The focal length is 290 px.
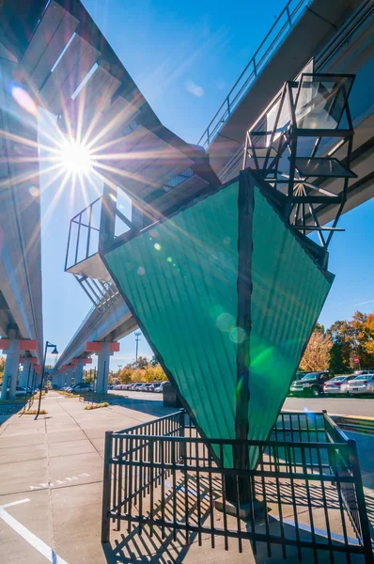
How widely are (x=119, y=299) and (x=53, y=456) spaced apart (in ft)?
57.6

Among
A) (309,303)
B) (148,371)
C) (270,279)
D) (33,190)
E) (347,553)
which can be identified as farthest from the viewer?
(148,371)

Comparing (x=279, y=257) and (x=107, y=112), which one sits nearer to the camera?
(x=279, y=257)

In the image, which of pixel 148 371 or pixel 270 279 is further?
pixel 148 371

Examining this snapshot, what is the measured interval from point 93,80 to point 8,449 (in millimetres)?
9155

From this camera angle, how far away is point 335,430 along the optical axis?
3.68 metres

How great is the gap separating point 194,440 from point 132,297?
2.51m

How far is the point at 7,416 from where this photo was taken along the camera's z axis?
572 inches

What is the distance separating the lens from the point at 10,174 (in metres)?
8.92

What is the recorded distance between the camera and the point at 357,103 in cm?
680

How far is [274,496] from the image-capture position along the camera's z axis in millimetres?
4445

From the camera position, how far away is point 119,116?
6.70 metres

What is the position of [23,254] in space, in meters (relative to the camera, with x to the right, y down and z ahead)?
(-8.12, -1.37, 14.57)

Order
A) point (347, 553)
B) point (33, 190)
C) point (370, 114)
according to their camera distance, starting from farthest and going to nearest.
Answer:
point (33, 190)
point (370, 114)
point (347, 553)

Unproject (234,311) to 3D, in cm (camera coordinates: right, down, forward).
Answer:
(65, 40, 402)

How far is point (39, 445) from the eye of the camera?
8.23m

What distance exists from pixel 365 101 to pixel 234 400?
7.13 meters

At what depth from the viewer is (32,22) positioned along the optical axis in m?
5.61

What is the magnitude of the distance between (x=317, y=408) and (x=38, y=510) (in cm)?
1420

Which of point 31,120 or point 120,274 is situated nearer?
point 120,274

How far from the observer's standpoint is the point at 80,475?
5.61 metres

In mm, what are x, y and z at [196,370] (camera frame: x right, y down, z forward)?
(146, 1314, 4355)

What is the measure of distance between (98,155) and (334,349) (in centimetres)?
4162
